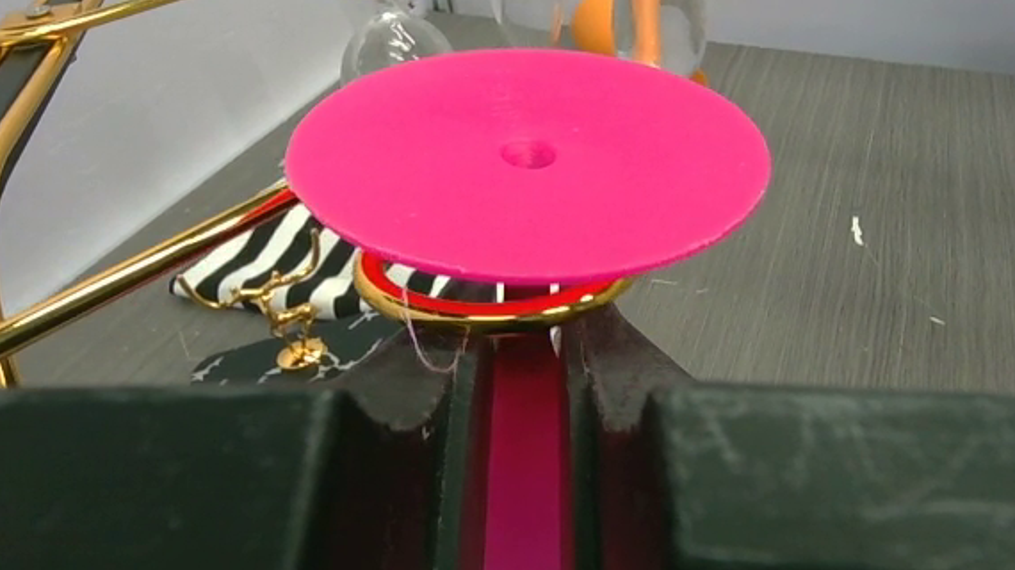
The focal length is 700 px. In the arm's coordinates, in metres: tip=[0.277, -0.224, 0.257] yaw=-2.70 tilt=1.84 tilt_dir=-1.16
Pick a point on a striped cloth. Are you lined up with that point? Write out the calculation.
Striped cloth: pixel (276, 246)
Going straight down, the gripper lands at: (522, 271)
Offset right in the image ≈ -0.224 m
Offset up in the image ≈ 0.306 m
Image right, in the arm's axes = (cos(yaw), sin(yaw)) = (cos(-2.70), sin(-2.70)) = (-0.904, -0.427)
Image up, in the arm's axes = (-sin(yaw), cos(yaw)) = (0.427, -0.904)
Move = offset right * image right + offset up * image up = -0.224 * (-0.904, -0.427) + 0.306 * (0.427, -0.904) = (0.333, -0.181) m
New position = tip + move = (0.277, -0.224) + (0.333, -0.181) = (0.610, -0.405) m
Distance to move = sqrt(0.333^2 + (-0.181)^2) = 0.379 m
Lined up (within 0.02 m)? 0.379 >= 0.02, so no
